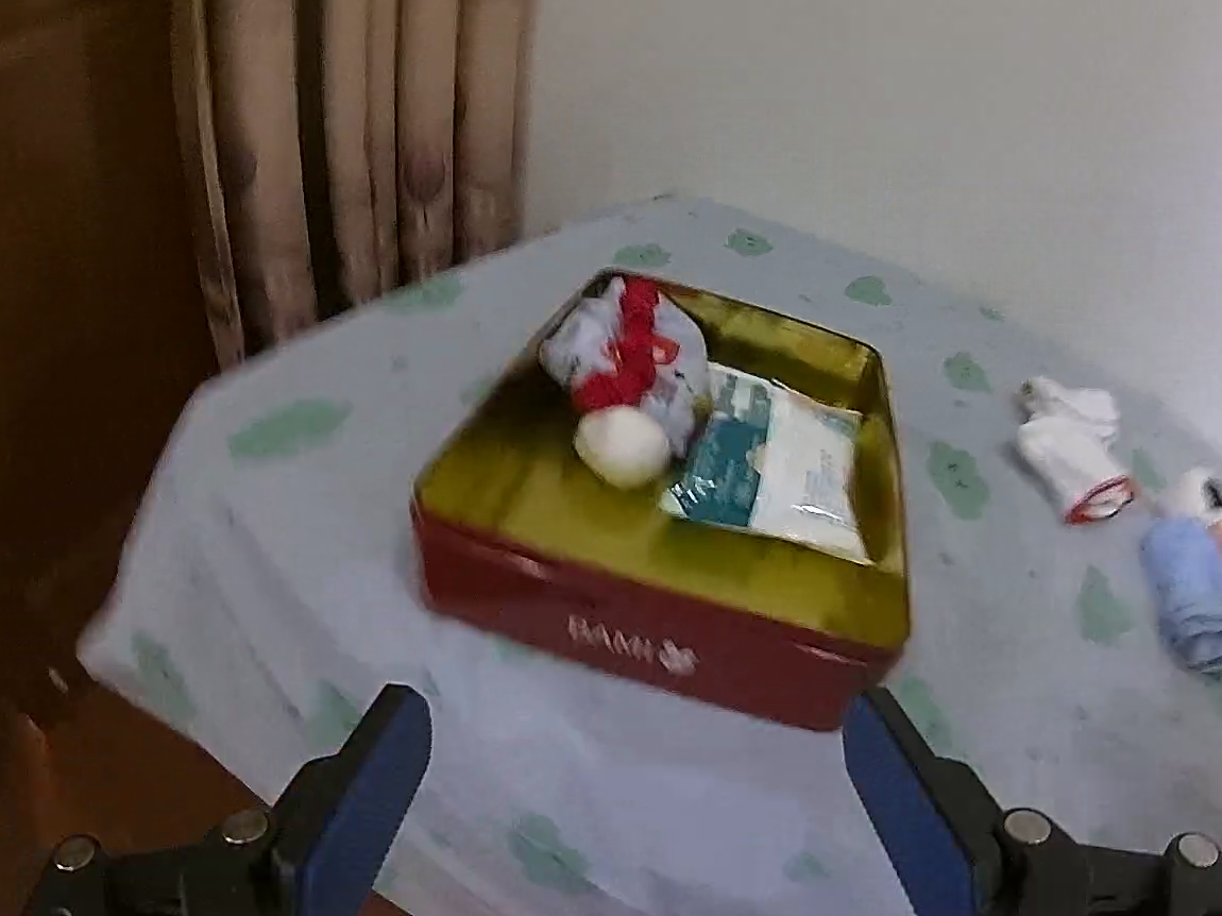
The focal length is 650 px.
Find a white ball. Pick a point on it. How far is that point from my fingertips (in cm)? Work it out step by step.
Where the fingertips would meet: at (633, 677), depth ≈ 13.1 cm
White ball: at (620, 443), depth ≈ 28.3 cm
Forward = object depth − fingertip depth = 28.3 − 13.1 = 15.2 cm
Right of the fingertips ≈ -0.6 cm
Down from the fingertips ≈ -6.3 cm
Distance = √(forward² + right² + down²) = √(15.2² + (-0.6)² + (-6.3)²) = 16.5 cm
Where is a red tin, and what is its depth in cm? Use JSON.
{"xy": [662, 645], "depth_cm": 21.7}
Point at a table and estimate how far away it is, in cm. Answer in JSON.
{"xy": [646, 842], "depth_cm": 20.5}
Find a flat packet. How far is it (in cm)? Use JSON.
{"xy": [779, 470], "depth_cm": 29.4}
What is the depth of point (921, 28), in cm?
45.5
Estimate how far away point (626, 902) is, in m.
0.210
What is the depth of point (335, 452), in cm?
29.6
